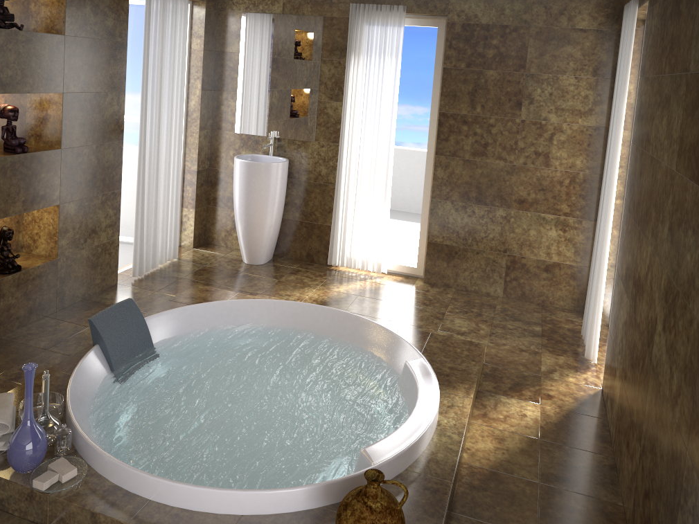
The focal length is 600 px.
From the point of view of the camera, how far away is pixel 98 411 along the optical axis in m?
2.91

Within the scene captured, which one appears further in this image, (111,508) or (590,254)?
(590,254)

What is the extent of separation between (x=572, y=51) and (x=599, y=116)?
524 mm

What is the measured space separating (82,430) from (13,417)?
377 mm

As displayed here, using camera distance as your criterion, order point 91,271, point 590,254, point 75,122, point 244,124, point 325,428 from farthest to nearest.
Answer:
point 244,124, point 590,254, point 91,271, point 75,122, point 325,428

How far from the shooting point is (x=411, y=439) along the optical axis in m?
2.70

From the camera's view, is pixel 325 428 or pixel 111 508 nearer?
pixel 111 508

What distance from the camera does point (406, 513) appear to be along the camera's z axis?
7.97 feet

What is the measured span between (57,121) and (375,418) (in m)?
2.60

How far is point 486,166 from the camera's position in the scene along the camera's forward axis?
4.68 metres

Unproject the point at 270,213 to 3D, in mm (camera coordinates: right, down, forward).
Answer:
(-656, -401, 5007)

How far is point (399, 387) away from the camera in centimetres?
335

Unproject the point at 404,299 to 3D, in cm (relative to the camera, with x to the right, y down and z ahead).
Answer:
(42, 27, 474)

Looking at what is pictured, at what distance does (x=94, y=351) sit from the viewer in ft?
10.5

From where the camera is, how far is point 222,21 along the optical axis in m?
5.03

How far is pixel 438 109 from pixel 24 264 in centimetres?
317

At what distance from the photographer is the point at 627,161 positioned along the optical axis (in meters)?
4.18

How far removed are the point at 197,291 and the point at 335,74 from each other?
2073 millimetres

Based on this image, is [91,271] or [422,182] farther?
[422,182]

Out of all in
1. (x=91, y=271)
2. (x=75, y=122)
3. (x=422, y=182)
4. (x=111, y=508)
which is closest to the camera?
(x=111, y=508)

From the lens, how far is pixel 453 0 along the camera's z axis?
173 inches

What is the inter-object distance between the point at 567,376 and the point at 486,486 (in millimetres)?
1236

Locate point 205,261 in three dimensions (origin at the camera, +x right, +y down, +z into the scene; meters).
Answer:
(-1.22, -0.01, 5.21)
